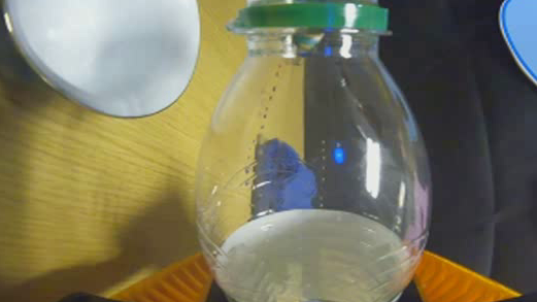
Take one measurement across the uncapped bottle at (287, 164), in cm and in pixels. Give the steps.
Actual size ≈ 6.4 cm
Endpoints: (198, 164), (428, 164)
Size in the image = 428 - 198 = 230 px
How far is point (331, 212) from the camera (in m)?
0.078
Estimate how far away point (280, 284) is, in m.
0.083
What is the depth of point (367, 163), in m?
0.078
